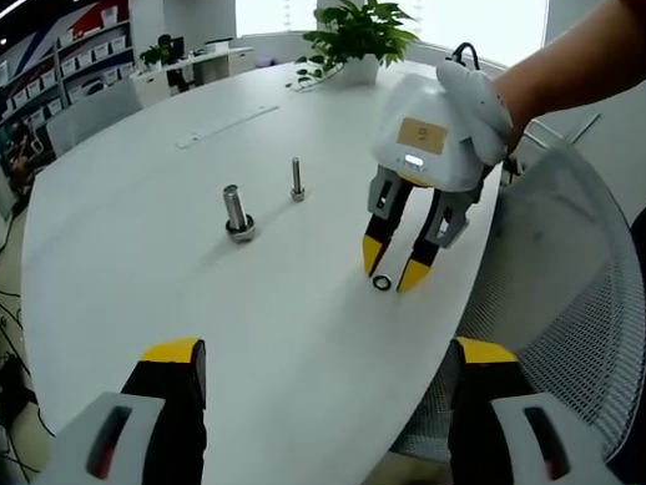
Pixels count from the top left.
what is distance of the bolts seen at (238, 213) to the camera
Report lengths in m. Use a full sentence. Along the camera's viewing axis, the bolts seen at (238, 213) is 0.276 metres out.
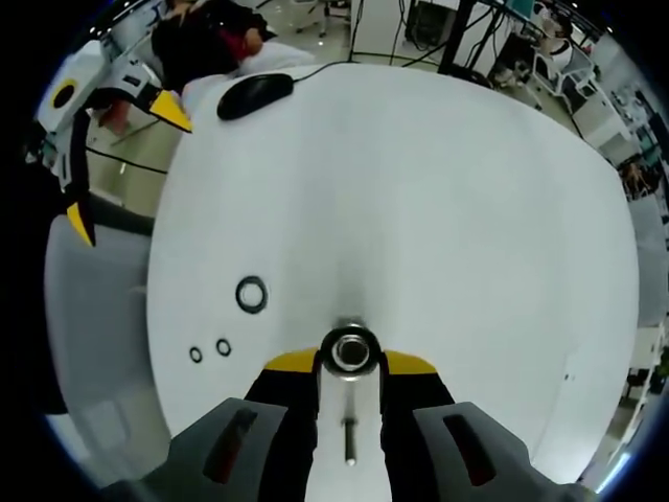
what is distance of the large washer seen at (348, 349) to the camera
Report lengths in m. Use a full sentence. Along the camera's viewing axis, the large washer seen at (348, 349) is 0.120 metres out.
